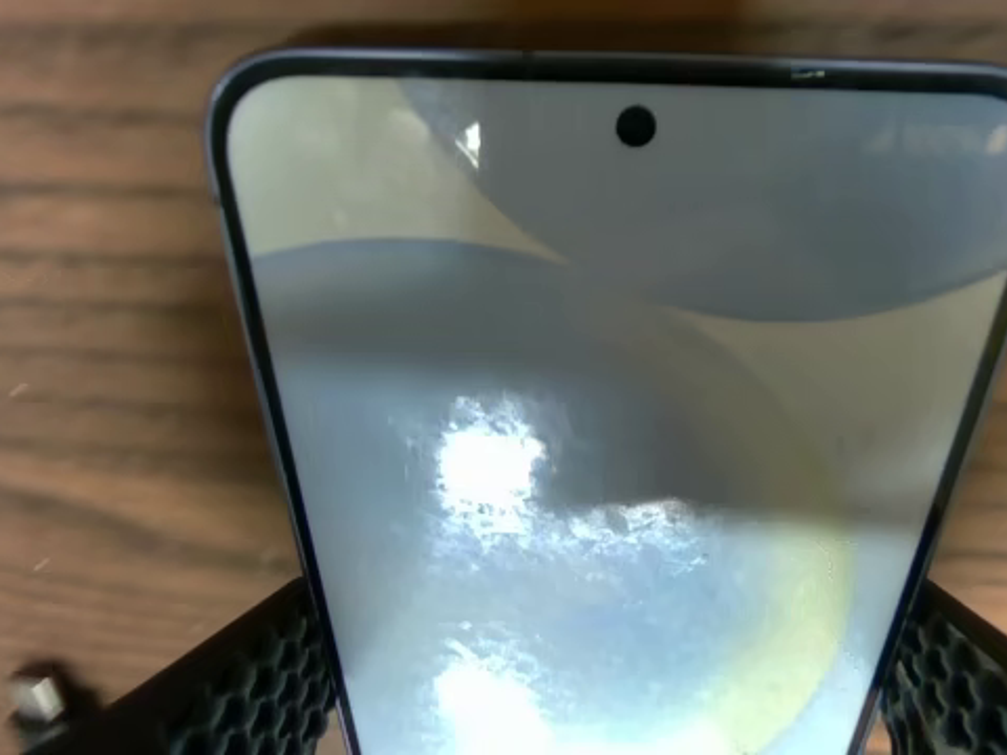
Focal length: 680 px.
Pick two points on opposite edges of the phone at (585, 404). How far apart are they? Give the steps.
Actual span ≈ 7.4 cm
Edges: (265, 400), (981, 410)
Apparent span = √((981 − 265)² + (410 − 400)²) = 716 px
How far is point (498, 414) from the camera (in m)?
0.07
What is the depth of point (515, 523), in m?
0.08
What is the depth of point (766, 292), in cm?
6.4
